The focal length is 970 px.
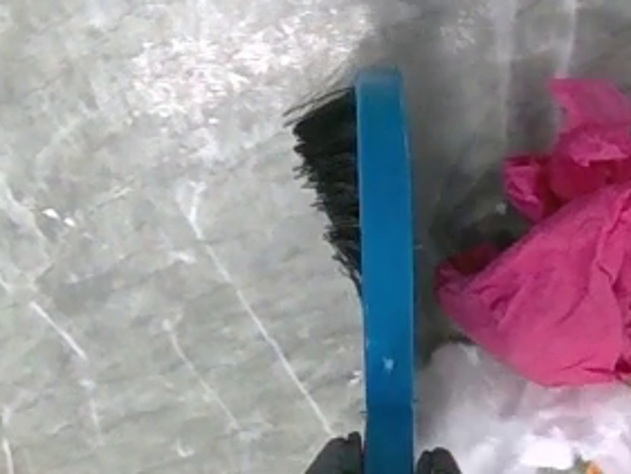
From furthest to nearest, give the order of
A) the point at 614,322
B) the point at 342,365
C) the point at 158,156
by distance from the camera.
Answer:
the point at 342,365, the point at 158,156, the point at 614,322

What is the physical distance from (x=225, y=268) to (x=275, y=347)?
0.026 meters

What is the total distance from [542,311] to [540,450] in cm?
4.3

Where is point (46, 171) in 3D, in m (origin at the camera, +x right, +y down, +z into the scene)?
(-0.058, -0.013, 0.224)

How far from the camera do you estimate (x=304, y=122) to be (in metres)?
0.205

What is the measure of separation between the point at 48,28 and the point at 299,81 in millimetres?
50

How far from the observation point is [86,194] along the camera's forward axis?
227 mm

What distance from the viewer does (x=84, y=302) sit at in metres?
0.245

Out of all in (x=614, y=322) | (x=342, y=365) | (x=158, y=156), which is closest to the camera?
(x=614, y=322)

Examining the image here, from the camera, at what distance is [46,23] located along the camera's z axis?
204mm

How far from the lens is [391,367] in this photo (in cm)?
11.9

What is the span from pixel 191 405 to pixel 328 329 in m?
0.047

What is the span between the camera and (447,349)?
219 mm

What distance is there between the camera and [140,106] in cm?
21.3

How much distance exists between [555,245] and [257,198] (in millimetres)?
72

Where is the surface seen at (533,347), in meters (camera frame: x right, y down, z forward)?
(0.045, 0.023, 0.195)

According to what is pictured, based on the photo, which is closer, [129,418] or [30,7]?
[30,7]

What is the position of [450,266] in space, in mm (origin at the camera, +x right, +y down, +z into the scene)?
(31, 7, 218)

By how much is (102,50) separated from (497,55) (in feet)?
0.261

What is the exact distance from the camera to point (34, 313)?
0.814ft

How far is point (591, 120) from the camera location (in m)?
0.180

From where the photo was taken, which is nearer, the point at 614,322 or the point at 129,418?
the point at 614,322

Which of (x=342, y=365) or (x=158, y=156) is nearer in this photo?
(x=158, y=156)
